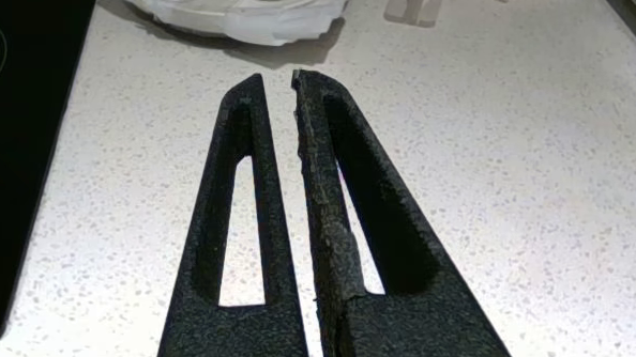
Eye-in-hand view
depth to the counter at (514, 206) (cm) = 43.8
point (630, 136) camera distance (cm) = 49.1
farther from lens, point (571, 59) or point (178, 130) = point (571, 59)
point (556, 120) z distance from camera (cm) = 49.7
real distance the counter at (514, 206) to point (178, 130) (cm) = 22.3
